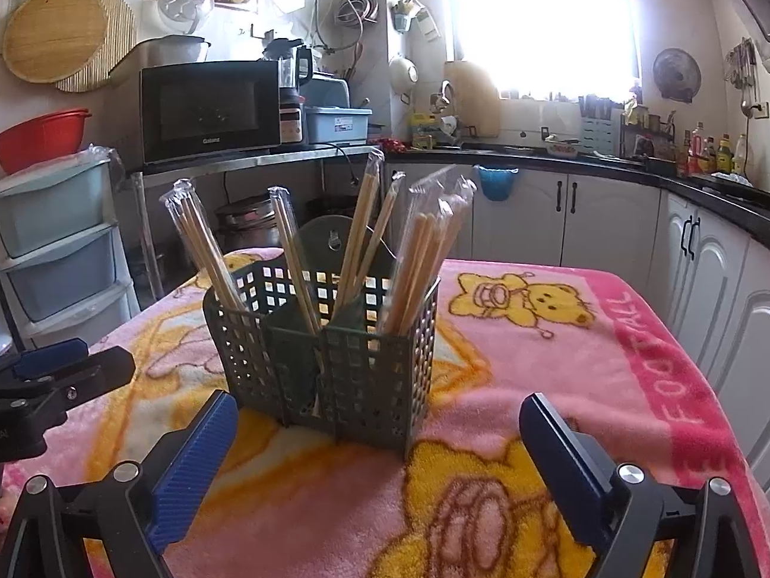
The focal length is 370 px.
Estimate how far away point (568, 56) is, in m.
1.515
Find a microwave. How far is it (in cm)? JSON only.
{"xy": [168, 114], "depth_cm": 71.7}
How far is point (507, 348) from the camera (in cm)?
38.8
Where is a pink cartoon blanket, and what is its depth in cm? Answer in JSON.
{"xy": [323, 559], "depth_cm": 18.0}
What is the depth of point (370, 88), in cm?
177.5
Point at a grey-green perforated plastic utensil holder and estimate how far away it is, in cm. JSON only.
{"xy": [347, 382], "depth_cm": 25.1}
